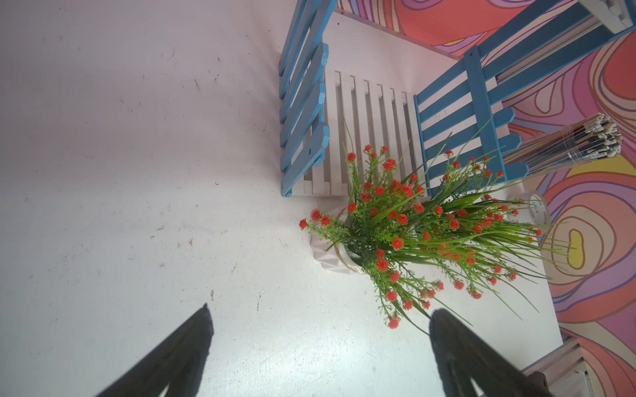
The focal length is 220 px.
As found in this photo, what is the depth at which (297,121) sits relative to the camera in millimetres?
273

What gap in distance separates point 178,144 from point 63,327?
200 mm

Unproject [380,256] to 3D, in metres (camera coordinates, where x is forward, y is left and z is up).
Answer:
(0.222, -0.062, -0.057)

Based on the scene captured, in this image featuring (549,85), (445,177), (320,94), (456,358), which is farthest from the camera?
(549,85)

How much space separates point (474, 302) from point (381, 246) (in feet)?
1.161

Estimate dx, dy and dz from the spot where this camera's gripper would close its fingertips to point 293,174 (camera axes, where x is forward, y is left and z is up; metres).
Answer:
(0.167, 0.029, 0.074)

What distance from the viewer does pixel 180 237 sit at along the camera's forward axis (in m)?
0.261

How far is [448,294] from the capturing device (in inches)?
16.43

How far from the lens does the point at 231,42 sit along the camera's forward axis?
337mm

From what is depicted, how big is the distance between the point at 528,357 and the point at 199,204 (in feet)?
2.326

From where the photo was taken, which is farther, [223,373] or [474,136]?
[474,136]

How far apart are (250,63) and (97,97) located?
0.194 m

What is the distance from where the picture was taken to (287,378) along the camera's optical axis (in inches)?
10.90

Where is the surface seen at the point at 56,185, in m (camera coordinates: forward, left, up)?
(0.226, 0.267, 0.009)

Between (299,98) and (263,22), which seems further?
(263,22)

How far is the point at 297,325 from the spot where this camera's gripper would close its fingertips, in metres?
0.231

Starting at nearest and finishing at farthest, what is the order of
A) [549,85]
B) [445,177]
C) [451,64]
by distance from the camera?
[445,177] < [451,64] < [549,85]

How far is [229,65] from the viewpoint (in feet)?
1.077

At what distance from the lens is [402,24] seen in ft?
1.740

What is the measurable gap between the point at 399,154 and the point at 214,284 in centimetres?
37.4

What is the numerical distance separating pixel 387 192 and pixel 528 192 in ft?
1.843

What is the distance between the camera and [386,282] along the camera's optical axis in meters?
0.212

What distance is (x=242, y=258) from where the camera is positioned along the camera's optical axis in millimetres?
284

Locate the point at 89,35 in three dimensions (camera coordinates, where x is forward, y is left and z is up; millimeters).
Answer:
(263, 272, 178)

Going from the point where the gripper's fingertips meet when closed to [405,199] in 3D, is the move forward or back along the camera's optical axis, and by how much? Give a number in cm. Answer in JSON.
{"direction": "forward", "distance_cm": 10.8}

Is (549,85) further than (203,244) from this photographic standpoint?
Yes

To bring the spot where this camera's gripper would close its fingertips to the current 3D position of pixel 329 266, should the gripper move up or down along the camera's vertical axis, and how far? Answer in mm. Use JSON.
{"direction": "down", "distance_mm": 41}
